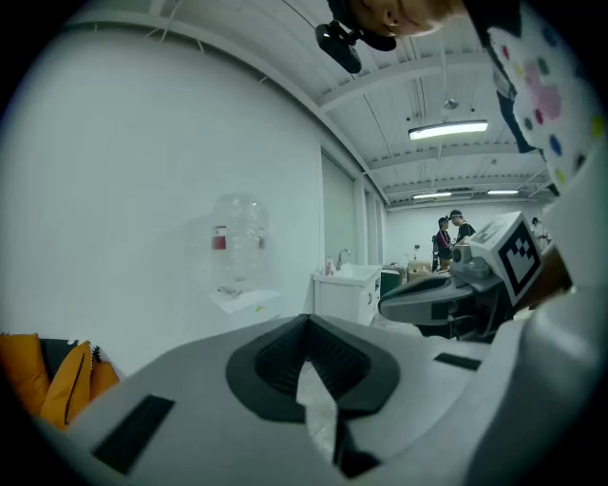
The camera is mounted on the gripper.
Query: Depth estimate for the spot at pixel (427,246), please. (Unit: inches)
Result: 190.3 inches.
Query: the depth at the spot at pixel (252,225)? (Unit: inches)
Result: Maybe 24.5 inches.
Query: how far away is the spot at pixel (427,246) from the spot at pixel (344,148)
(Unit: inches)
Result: About 208.7 inches, straight-line.
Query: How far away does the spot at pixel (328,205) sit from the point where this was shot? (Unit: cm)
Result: About 217.1 centimeters from the camera.
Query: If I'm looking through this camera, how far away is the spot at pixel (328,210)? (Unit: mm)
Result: The depth is 2160 millimeters.
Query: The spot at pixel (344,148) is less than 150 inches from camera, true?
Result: yep
